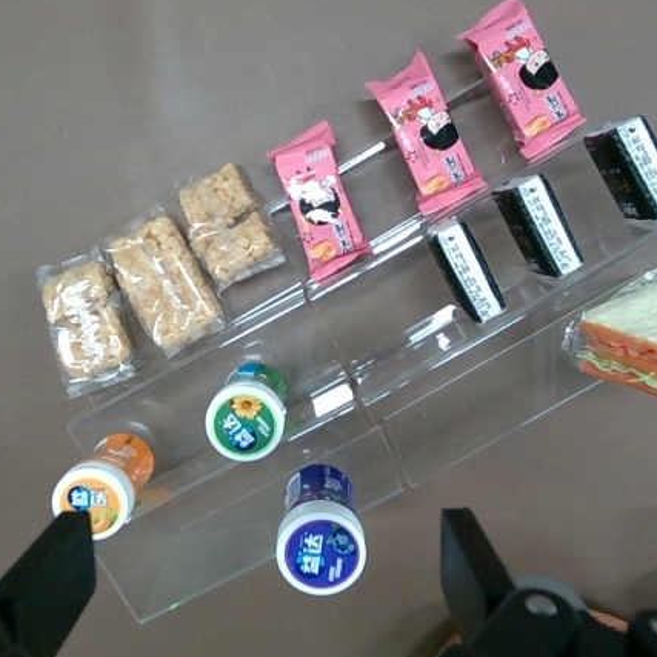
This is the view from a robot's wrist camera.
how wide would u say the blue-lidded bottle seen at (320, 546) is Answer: 5.2 cm.
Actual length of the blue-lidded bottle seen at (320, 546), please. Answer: 9.1 cm.
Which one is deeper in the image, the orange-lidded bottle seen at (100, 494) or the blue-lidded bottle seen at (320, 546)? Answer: The orange-lidded bottle.
